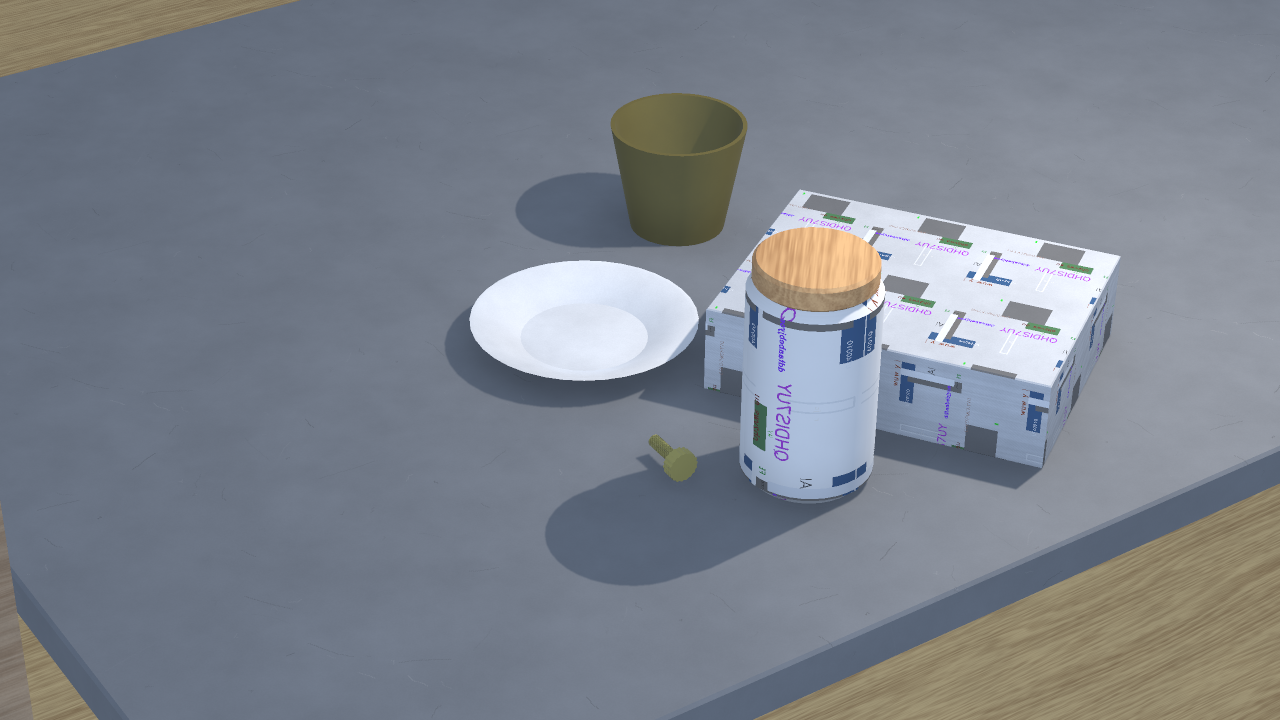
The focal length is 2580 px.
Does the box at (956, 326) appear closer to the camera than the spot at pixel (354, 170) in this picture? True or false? True.
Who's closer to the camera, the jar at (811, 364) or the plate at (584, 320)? Looks like the jar.
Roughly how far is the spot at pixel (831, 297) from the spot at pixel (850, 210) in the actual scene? That's roughly 26cm.
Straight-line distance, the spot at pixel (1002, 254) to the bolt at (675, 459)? The distance is about 27cm.
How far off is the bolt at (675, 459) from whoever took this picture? Its depth is about 149cm.
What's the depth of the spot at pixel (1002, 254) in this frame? Its depth is about 162cm.
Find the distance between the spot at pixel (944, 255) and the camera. Close to 161cm.
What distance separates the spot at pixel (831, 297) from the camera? The camera is 141cm from the spot at pixel (831, 297).
